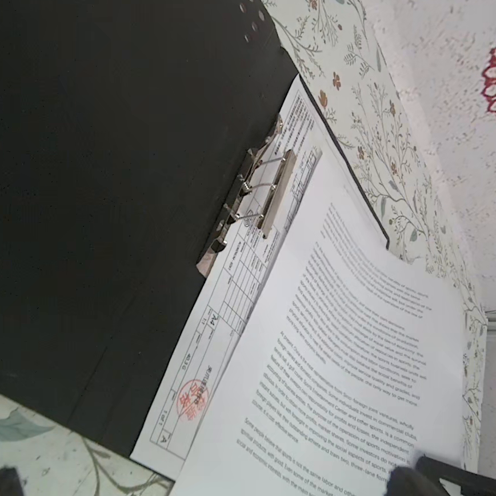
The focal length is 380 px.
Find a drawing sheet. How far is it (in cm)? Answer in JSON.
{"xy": [231, 289], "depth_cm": 24.5}
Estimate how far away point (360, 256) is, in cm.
37.6
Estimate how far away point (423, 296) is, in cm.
49.4
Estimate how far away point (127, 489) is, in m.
0.188
